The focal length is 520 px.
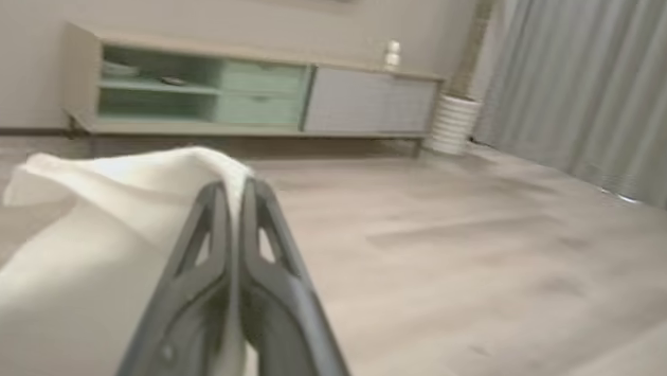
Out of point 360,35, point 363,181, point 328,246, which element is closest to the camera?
point 328,246

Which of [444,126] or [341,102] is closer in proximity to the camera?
[341,102]

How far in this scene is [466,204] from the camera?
2.55m

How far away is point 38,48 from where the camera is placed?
6.275ft

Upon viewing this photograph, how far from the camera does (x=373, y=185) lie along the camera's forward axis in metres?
2.51

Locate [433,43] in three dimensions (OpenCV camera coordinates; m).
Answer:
(0.618, -0.911, 3.422)

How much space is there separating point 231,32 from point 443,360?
180.0 cm

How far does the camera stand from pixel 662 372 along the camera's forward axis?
1525 mm

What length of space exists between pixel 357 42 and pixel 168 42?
1348 millimetres

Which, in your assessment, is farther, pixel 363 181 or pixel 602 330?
pixel 363 181

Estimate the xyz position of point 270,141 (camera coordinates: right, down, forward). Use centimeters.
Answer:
(-34.3, -25.4, 283.8)

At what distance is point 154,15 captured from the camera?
218.0cm

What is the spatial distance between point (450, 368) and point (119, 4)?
1.83 m

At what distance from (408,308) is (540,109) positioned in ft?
8.98

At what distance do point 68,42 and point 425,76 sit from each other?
1834mm

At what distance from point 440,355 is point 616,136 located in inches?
106.59

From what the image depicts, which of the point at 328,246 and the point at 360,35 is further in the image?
the point at 360,35

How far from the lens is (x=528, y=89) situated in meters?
3.86

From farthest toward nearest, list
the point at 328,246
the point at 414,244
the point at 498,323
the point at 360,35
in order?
the point at 360,35, the point at 414,244, the point at 328,246, the point at 498,323

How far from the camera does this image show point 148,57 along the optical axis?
1981mm

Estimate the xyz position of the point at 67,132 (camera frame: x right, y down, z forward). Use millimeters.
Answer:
(-1164, -239, 2124)

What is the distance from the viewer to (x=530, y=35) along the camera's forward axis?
150.19 inches

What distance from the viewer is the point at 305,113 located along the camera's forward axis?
2.47 m
